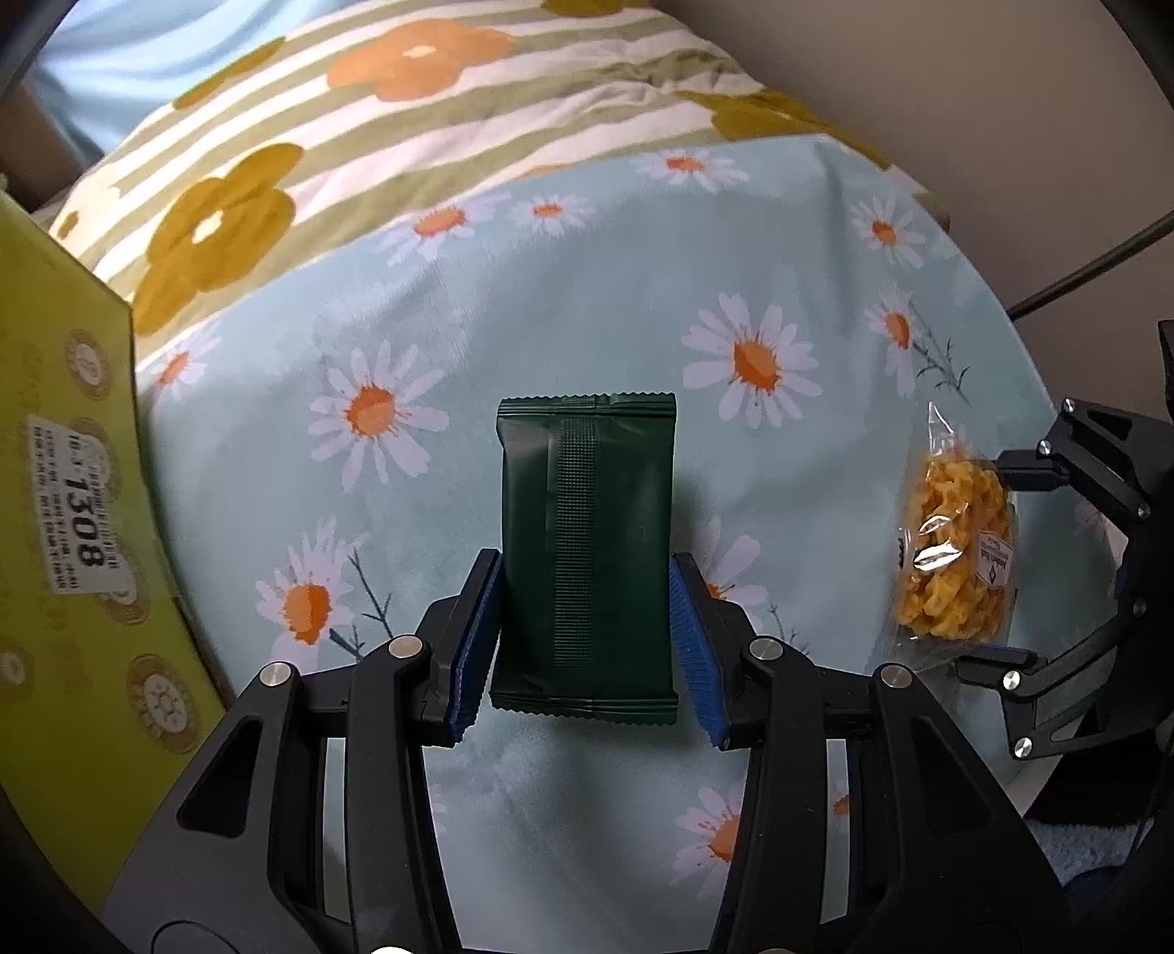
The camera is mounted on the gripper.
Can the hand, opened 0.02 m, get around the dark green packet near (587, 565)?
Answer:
Nope
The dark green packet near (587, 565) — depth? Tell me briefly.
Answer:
The range from the camera to the dark green packet near (587, 565) is 11.4 cm.
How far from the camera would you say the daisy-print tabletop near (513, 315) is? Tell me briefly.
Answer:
The daisy-print tabletop near (513, 315) has a depth from the camera of 16.6 cm.
